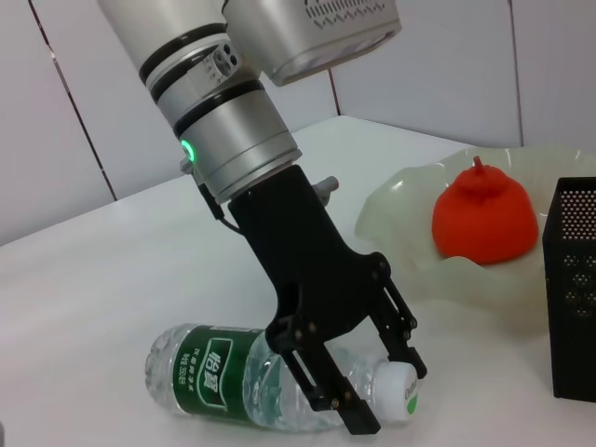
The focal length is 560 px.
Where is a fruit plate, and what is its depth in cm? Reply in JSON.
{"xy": [396, 214], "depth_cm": 52.3}
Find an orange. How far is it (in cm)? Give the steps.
Position in the image: (484, 217)
Edges: (446, 188), (520, 255)
Size in pixels = √((520 - 446)² + (255 - 188)²) = 100 px
True size ≈ 8.1 cm
Distance from the camera = focal length · true size / size in pixels = 560 · 8.1 / 100 = 45.4 cm
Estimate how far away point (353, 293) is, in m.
0.302
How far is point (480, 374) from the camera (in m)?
0.372
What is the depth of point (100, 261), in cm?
69.3
